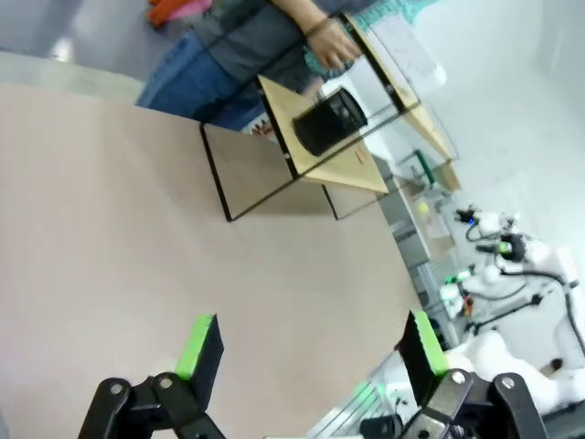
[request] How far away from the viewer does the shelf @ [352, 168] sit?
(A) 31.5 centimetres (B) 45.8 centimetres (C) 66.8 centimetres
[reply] C
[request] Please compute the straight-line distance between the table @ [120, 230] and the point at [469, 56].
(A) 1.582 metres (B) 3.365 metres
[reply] B
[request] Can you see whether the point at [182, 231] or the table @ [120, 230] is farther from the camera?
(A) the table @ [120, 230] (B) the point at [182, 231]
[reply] B
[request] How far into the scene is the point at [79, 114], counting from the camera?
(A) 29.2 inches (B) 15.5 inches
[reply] B
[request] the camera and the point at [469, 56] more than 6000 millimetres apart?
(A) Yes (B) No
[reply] B
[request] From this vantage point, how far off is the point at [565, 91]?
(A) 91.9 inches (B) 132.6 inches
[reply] A
